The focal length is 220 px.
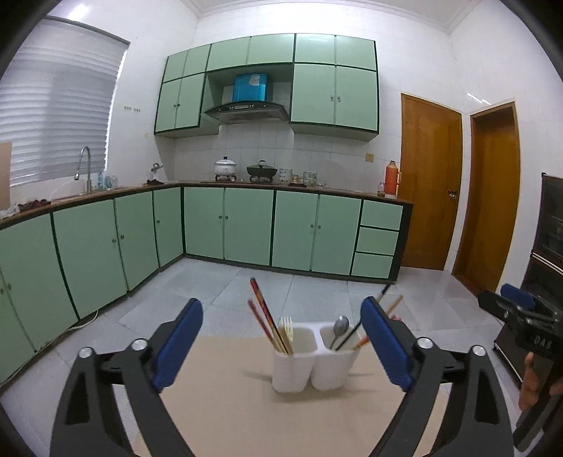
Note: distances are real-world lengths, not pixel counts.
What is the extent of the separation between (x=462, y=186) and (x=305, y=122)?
2015 mm

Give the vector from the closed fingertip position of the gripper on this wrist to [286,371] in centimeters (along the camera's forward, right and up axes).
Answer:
(17.6, 0.8, -18.0)

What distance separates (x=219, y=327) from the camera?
3.911ft

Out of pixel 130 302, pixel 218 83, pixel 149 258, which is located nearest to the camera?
pixel 130 302

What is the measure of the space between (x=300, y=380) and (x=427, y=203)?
8.087 ft

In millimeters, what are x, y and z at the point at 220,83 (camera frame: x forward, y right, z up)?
(1945, -712, 1804)

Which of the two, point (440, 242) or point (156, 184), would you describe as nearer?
point (156, 184)

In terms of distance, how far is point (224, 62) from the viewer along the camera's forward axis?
1.57 meters

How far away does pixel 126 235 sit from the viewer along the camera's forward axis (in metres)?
1.25

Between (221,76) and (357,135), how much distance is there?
1.57 metres

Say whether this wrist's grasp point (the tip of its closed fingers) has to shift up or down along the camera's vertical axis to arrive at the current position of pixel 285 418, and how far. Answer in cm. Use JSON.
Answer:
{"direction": "down", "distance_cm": 27.0}

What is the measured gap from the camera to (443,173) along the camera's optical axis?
189.7 cm

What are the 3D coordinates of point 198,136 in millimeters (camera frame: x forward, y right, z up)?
(2276, -1011, 1260)

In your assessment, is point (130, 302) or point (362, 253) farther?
point (362, 253)

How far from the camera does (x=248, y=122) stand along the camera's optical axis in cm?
216.1

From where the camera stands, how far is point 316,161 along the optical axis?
2.16m

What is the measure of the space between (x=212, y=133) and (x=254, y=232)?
1.34 m

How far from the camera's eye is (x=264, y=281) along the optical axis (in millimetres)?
1807

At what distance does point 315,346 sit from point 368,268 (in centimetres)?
167.3

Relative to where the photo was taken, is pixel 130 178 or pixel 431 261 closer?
pixel 130 178

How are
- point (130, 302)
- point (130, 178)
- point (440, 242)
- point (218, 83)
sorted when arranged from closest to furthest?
point (130, 302) < point (130, 178) < point (218, 83) < point (440, 242)

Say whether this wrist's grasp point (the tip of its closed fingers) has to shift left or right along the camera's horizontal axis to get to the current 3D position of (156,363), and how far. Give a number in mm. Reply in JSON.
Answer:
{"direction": "left", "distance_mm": 53}

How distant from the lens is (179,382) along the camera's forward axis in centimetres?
31.5

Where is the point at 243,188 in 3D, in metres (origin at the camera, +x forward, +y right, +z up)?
(1.825, -0.334, 0.448)

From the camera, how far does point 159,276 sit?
168.3 centimetres

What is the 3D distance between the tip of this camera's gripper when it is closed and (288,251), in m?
1.79

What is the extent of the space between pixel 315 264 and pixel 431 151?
6.108 feet
